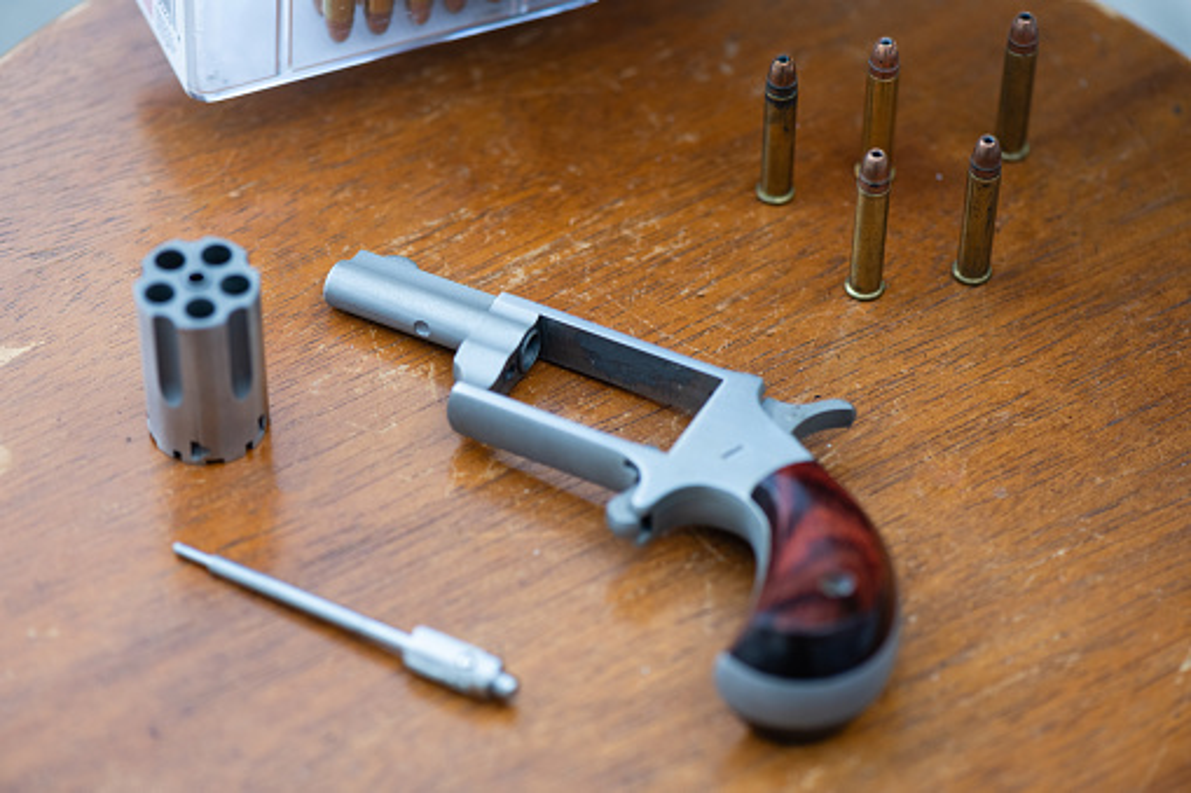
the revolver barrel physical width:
1.2 cm
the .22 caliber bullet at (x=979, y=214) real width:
0.6 cm
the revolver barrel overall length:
2.9 cm
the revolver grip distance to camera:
37.4 cm
